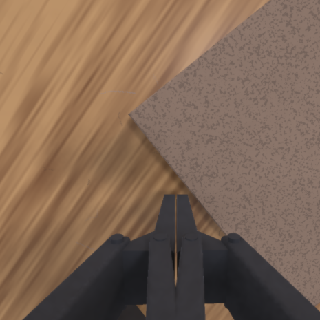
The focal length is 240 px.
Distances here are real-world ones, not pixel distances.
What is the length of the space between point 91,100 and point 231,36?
3.49 inches

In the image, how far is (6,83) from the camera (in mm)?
155

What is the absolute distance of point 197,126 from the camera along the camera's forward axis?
0.13 metres

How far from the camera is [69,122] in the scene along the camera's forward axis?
15.7 cm

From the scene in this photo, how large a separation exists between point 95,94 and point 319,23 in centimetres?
13.0

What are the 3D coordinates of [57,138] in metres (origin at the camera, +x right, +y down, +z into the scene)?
(-0.063, -0.014, 0.159)

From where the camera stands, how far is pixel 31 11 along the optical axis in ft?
0.49

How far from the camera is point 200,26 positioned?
14.4cm

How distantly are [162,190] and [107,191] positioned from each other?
0.04m

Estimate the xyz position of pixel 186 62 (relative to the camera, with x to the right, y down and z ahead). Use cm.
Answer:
(1.7, -6.0, 14.8)

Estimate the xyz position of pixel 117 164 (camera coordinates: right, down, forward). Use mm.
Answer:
(-27, 3, 159)

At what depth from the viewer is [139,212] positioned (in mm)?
164

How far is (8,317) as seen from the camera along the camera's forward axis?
0.590ft

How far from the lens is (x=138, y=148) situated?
0.16 metres

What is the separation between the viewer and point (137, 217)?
16.4 cm

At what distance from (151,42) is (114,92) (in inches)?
1.48
